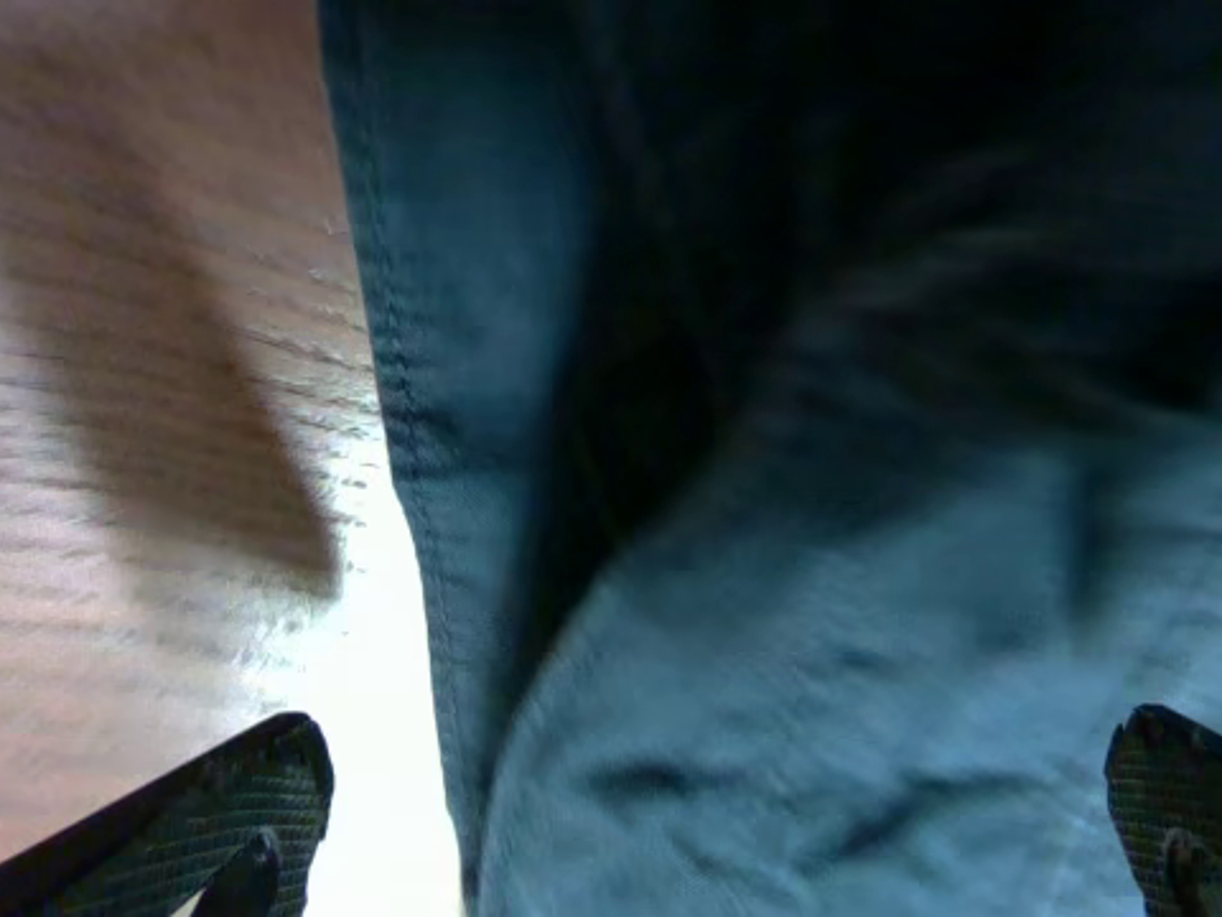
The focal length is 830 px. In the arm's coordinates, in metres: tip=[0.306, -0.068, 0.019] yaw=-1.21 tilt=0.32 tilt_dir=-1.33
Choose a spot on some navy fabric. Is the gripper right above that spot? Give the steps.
Navy fabric: at (821, 589)
Where the gripper would land: (651, 598)
Gap right in the picture ≈ 0.027 m
Gap up in the picture ≈ -0.005 m
Picture right, in the arm's axes = (cos(yaw), sin(yaw)) = (cos(-1.21), sin(-1.21)) = (0.353, -0.936)
Picture up, in the arm's axes = (-sin(yaw), cos(yaw)) = (0.936, 0.353)
Move = gap right × picture right + gap up × picture up = 0.027 × (0.353, -0.936) + (-0.005) × (0.936, 0.353) = (0.005, -0.027) m
Target = tip + move = (0.306, -0.068) + (0.005, -0.027) = (0.311, -0.095) m
Length of the move = √(0.005² + (-0.027)²) = 0.027 m
Lined up (within 0.02 m)? 0.027 ≥ 0.02, so no
